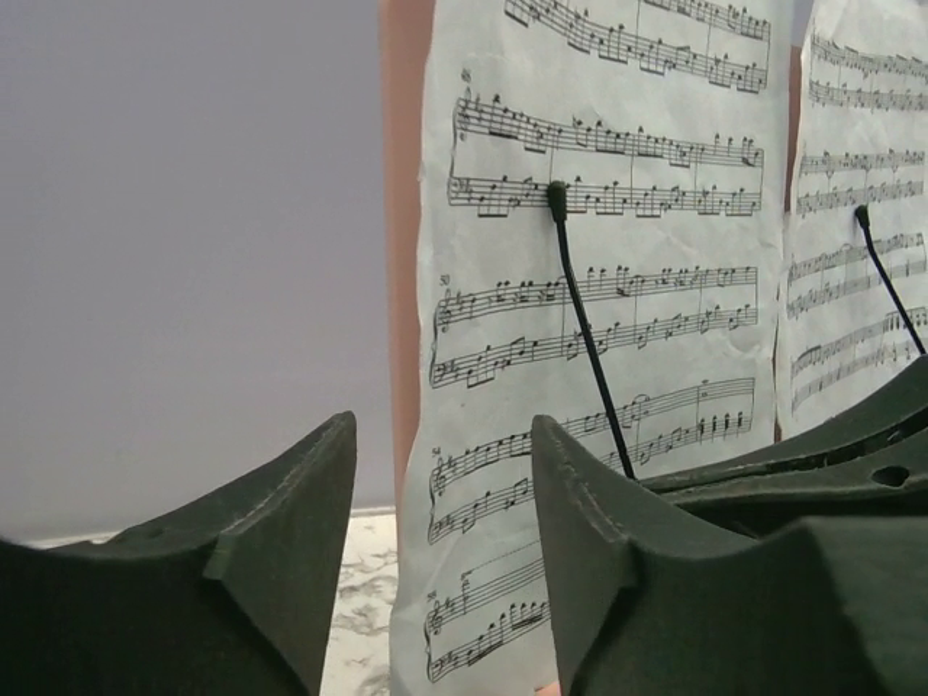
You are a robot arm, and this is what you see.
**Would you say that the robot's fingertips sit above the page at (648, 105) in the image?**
No.

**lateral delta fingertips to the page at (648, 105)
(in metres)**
0.079 meters to the right.

